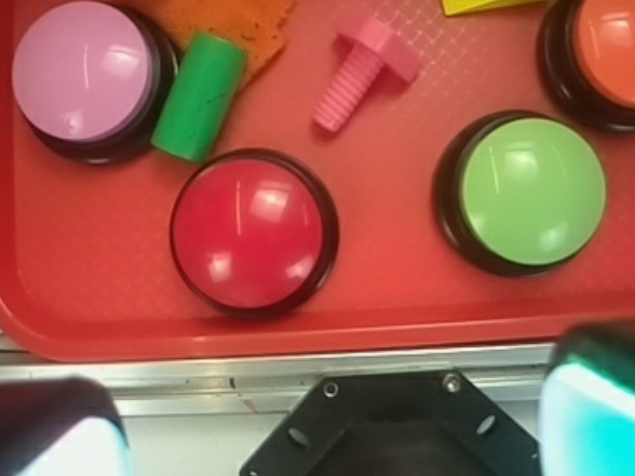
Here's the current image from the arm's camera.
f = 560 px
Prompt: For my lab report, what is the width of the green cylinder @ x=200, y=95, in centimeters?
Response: 2.8 cm.

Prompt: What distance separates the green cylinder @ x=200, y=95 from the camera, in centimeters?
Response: 26.9 cm.

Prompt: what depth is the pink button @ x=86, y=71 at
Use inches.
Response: 10.5 in.

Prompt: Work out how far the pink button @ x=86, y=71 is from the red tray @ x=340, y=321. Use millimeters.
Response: 177 mm.

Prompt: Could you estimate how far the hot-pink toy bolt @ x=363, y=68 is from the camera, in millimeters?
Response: 276 mm.

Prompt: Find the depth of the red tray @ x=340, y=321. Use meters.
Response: 0.289 m.

